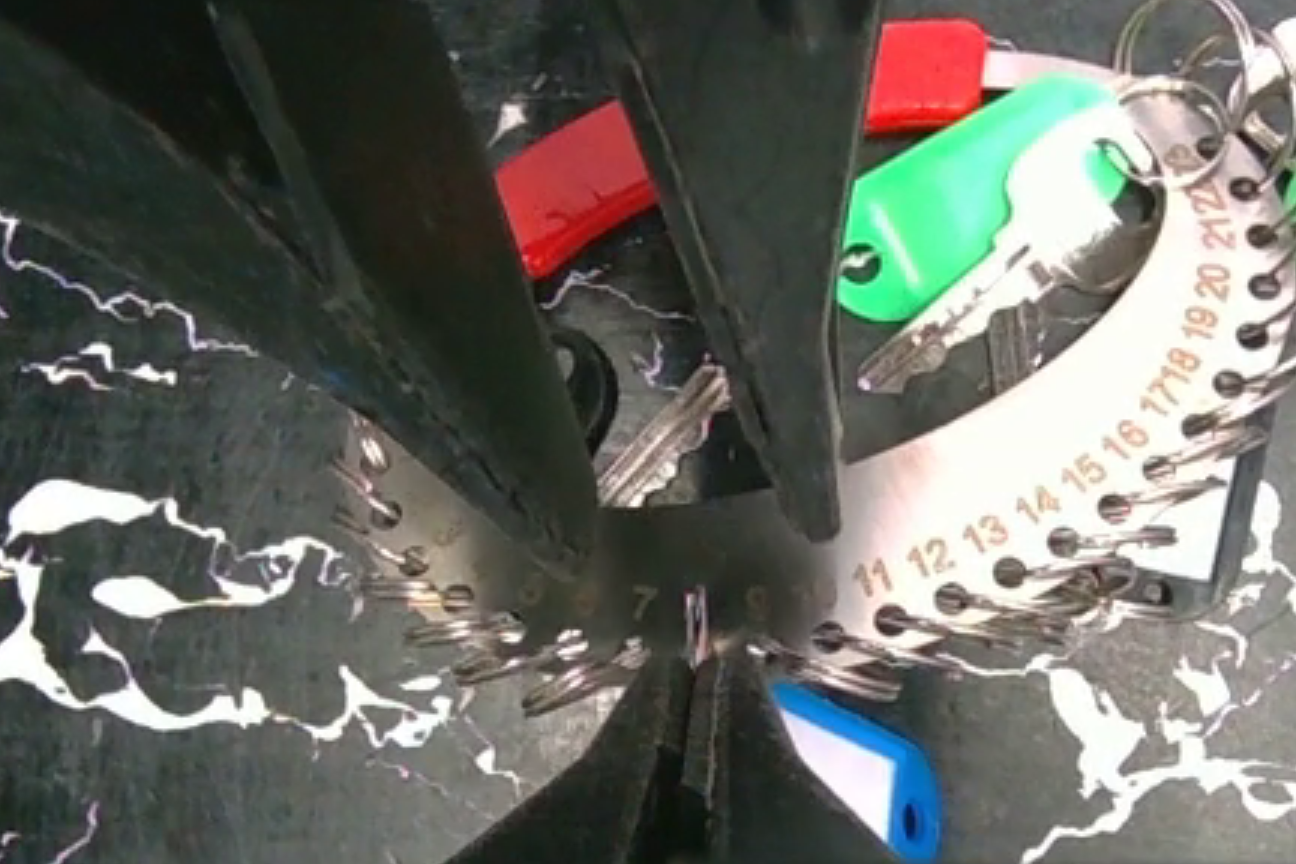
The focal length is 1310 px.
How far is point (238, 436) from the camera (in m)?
0.212
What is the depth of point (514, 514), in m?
0.137
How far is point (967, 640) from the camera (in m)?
0.180
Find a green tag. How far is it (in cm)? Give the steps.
Location: (934, 199)
Edges: (922, 145), (1000, 223)
Size in the image = √((1000 - 922)² + (223 - 145)²) = 110 px
True size ≈ 1.5 cm
Depth = focal length · true size / size in the image = 1310 · 1.5 / 110 = 17.9 cm
